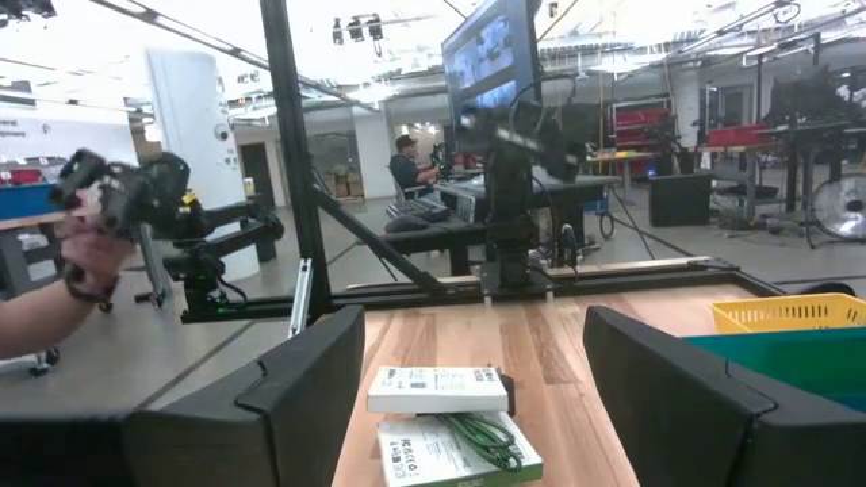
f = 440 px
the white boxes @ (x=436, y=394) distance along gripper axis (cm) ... 20
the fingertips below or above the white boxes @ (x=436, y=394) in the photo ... above
